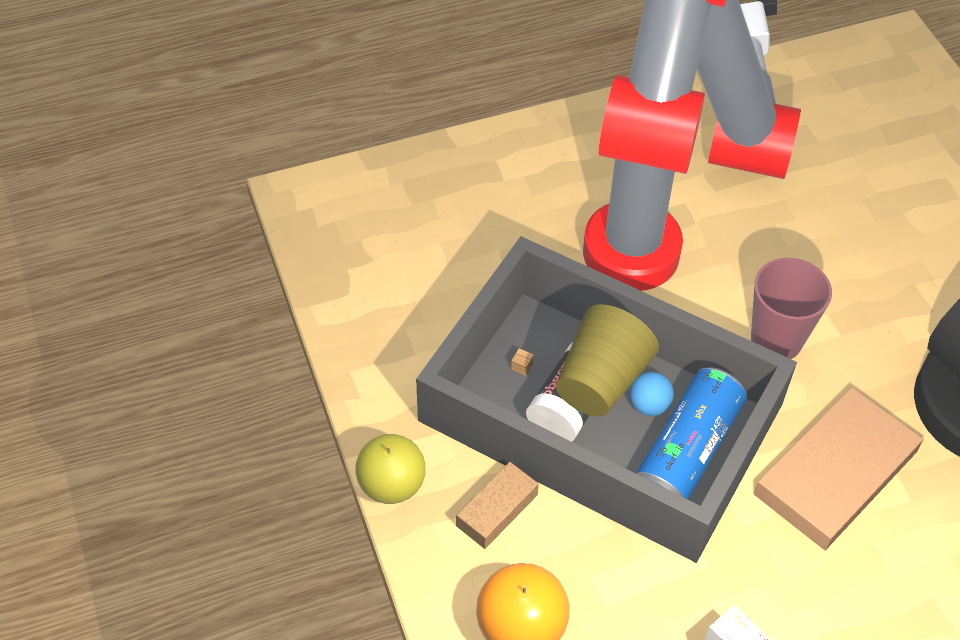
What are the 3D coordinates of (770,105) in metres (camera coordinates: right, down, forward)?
(0.306, -0.226, 1.482)

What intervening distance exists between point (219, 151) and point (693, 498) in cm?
172.4

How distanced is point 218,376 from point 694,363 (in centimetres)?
129.4

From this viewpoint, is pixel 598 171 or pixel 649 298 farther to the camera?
pixel 598 171

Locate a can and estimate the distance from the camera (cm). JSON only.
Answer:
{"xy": [694, 431], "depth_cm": 130.0}

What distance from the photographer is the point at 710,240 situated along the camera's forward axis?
1513mm

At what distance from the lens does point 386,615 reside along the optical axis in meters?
2.235

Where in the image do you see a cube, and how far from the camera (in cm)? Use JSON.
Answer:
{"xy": [522, 362], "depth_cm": 139.4}

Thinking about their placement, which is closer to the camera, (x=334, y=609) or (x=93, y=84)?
(x=334, y=609)

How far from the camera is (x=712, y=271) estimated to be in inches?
58.59

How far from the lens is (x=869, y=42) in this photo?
1.695m

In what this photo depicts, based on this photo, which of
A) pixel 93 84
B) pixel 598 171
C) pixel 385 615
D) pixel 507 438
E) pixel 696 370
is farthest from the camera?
pixel 93 84

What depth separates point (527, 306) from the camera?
1455 millimetres

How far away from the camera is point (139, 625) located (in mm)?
2221

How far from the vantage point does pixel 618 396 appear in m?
1.290

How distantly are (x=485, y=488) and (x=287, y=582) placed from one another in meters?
1.046

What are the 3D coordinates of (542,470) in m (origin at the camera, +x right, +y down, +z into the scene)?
(0.058, 0.141, 1.316)

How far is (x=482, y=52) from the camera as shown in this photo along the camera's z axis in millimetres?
2983

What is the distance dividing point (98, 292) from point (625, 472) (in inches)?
62.66
